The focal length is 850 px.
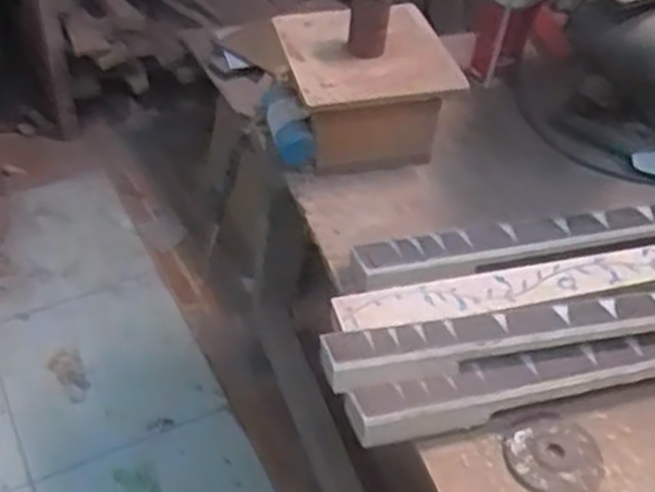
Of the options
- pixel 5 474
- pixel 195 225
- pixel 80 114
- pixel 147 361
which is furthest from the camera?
pixel 80 114

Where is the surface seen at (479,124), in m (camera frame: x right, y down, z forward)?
(0.204, -0.165, 1.180)

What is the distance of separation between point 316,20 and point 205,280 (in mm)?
881

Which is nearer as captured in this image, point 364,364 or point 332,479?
point 364,364

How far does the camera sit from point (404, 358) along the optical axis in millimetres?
834

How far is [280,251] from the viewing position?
1.800 meters

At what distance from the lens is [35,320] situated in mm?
1759

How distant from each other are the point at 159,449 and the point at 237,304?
1.215 ft

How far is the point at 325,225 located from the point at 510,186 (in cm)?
25.9

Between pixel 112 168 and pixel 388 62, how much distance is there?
3.938 ft

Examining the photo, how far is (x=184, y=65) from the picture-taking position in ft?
7.298

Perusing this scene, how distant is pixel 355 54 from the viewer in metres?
1.041

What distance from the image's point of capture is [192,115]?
227.9 centimetres

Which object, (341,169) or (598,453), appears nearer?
(598,453)

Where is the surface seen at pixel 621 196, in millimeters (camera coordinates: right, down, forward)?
(358, -62, 1096)

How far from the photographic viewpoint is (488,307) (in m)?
0.908

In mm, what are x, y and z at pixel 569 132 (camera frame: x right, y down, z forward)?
(316, -151, 1162)

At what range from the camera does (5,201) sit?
1.994 m

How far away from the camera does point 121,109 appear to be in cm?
223.3

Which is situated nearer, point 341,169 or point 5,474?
point 341,169

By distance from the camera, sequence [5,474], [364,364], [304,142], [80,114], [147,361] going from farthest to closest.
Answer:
1. [80,114]
2. [147,361]
3. [5,474]
4. [304,142]
5. [364,364]

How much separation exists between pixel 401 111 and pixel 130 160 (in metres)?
1.187

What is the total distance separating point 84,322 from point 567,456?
3.869 ft
